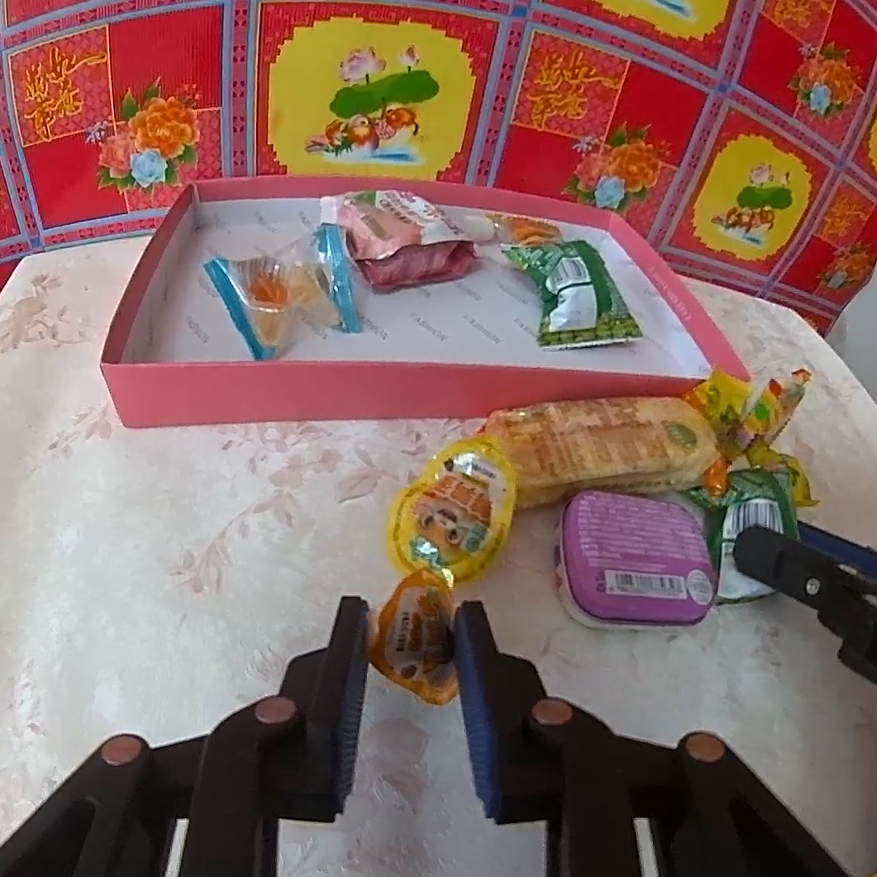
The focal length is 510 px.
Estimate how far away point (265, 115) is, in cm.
22.0
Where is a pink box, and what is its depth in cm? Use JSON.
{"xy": [409, 389], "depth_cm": 17.8}
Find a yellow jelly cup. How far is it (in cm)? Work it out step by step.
Location: (450, 517)
Edge pixels: (398, 496), (512, 516)
Span in the image = √((512 − 398)² + (516 − 496)²) = 116 px
Real span ≈ 3.6 cm
Distance = focal length × real span ÷ span in the image = 510 × 3.6 ÷ 116 = 15.8 cm
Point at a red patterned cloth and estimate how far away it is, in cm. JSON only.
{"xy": [376, 92], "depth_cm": 21.9}
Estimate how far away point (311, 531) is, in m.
0.161
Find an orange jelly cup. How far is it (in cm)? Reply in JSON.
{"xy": [417, 645], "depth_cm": 10.7}
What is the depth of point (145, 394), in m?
0.160
